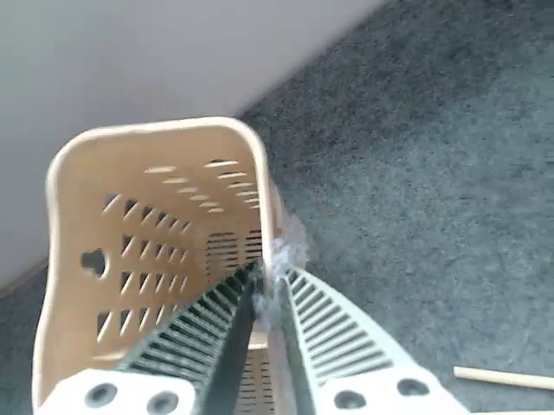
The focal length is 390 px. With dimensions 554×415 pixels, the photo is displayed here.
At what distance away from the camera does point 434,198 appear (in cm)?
24.9

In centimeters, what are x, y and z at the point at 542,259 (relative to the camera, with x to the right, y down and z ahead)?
(14.6, 2.9, 21.5)

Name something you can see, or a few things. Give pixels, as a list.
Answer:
- basket (148,130)

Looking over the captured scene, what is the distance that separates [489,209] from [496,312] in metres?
0.059

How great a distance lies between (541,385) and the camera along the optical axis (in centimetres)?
20.1

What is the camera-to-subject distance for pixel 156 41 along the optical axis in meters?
0.260

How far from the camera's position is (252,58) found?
0.302 metres

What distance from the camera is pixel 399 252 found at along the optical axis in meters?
0.251

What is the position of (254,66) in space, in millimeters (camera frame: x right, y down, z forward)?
(-17, -111, 309)

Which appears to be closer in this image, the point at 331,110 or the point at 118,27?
the point at 118,27

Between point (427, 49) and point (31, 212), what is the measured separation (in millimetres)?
355

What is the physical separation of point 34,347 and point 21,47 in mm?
298

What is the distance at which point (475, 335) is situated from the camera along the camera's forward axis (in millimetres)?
222

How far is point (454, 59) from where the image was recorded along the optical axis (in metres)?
0.263

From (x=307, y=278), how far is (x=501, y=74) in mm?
212

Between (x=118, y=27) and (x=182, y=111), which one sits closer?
(x=118, y=27)

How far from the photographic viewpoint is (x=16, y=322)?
16.19 inches

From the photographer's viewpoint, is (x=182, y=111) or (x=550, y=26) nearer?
(x=550, y=26)
